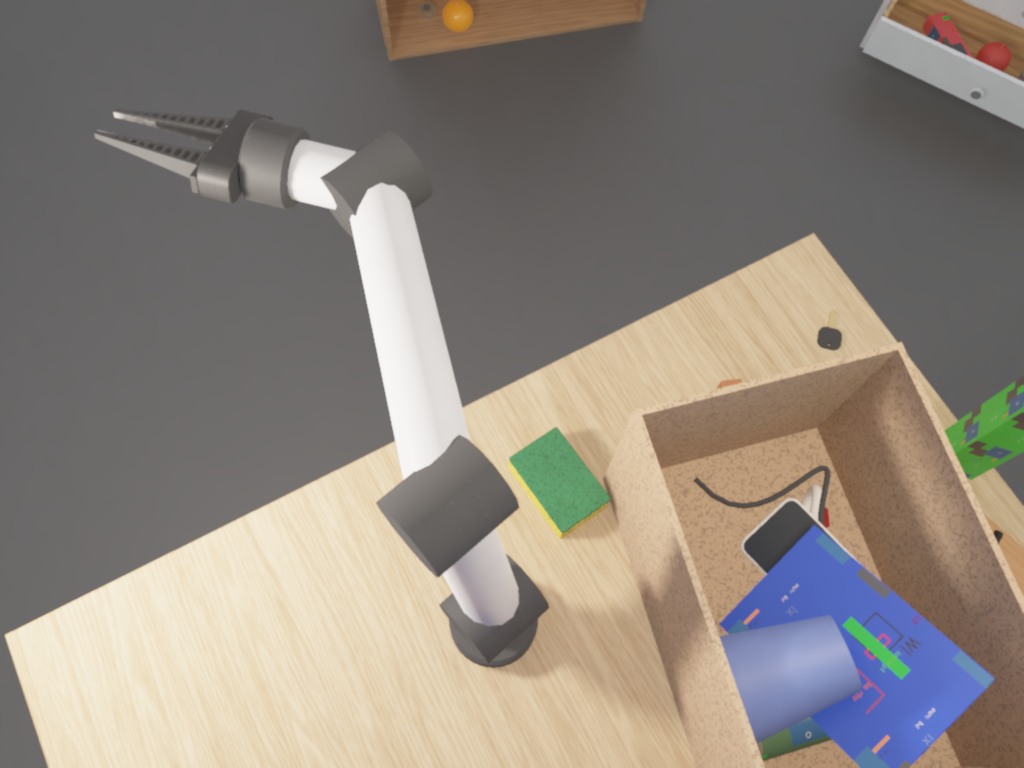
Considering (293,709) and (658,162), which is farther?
(658,162)

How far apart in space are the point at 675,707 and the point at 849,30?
6.783 feet

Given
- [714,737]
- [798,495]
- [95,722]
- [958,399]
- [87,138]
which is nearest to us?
[714,737]

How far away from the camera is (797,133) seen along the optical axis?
2.236 m

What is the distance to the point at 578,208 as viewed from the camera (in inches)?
84.13

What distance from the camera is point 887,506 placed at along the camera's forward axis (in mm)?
903

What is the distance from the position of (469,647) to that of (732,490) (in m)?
0.335

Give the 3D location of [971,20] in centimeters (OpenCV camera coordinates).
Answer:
(110.7, -87.6, 214.9)

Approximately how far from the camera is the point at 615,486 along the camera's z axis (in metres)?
0.934

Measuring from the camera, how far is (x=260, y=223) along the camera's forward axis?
2.099m

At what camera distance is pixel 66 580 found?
178.0 centimetres

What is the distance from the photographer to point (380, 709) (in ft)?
2.935

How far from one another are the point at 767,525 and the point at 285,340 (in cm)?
138.3

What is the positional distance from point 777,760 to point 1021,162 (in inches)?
75.23

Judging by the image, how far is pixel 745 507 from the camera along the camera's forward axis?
0.886 meters

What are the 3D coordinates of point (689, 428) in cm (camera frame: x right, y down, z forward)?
(17.3, 4.3, 86.9)

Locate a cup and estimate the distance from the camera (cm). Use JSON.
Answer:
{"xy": [790, 672], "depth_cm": 72.1}

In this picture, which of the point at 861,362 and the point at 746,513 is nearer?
the point at 861,362
